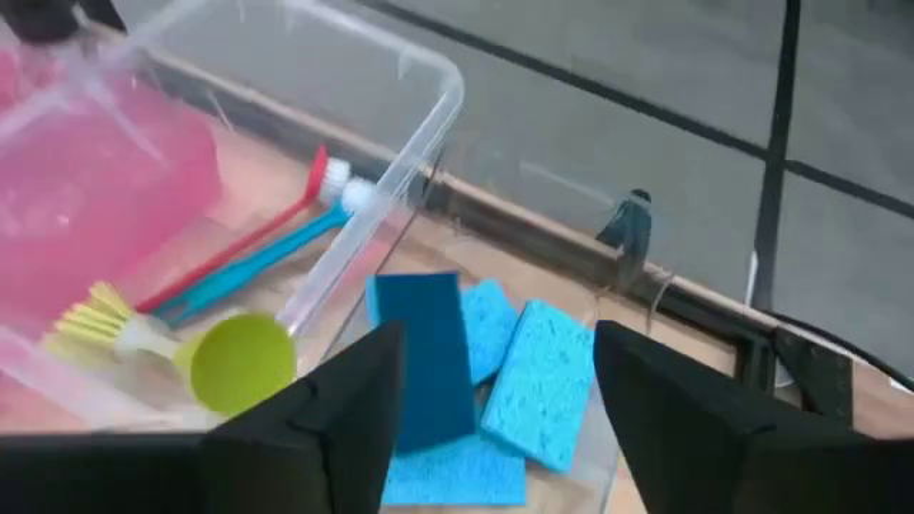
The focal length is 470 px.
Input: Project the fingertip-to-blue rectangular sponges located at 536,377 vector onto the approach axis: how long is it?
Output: 0.191 m.
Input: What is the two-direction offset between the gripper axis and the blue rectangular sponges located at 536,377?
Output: Right 0.046 m and down 0.144 m.
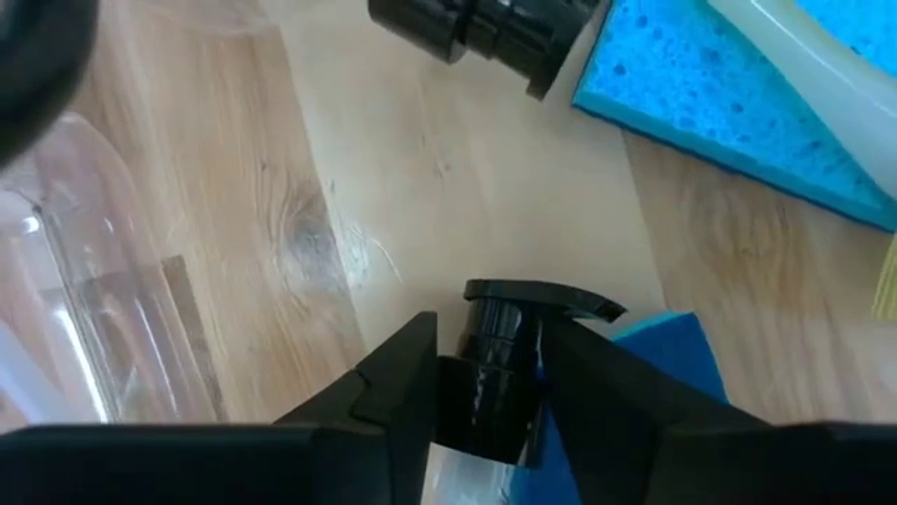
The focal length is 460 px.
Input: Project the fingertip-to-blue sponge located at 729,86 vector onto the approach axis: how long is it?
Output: 0.027 m.
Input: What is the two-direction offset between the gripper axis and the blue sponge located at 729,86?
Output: Right 0.061 m and up 0.057 m.
